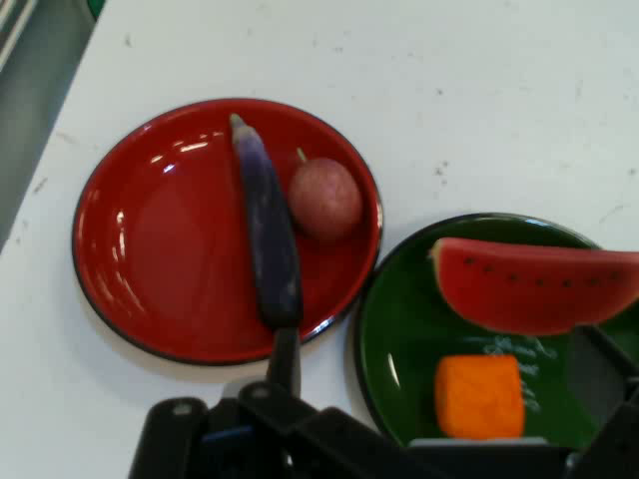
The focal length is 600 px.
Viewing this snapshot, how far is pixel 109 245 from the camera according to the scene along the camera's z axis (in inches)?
19.22

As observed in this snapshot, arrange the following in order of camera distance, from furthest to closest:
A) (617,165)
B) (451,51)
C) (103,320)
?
(451,51), (617,165), (103,320)

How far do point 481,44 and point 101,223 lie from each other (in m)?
0.401

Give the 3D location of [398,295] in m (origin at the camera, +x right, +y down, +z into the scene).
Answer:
(0.060, 0.044, 0.459)

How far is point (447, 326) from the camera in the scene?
0.458 metres

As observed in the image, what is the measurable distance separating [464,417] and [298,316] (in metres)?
0.132

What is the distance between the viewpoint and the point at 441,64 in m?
0.595

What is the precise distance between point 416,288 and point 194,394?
184 mm

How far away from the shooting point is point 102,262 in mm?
474

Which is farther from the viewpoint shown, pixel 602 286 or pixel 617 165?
pixel 617 165

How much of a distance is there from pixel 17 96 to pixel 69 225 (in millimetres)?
349

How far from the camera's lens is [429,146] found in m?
0.547

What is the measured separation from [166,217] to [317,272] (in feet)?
0.454

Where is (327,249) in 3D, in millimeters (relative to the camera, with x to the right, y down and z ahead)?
(6, 9, 493)

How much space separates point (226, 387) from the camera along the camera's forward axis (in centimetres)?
44.4

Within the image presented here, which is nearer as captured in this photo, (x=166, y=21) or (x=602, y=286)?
(x=602, y=286)

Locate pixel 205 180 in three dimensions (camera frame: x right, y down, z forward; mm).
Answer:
(-101, -52, 530)

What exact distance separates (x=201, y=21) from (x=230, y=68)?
75mm

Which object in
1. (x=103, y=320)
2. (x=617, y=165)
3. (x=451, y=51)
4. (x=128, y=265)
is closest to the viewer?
(x=103, y=320)

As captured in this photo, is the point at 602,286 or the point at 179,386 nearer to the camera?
the point at 602,286

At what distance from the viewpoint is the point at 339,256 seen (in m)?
0.490

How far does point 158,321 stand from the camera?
1.517 feet

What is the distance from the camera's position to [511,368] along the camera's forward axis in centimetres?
40.3
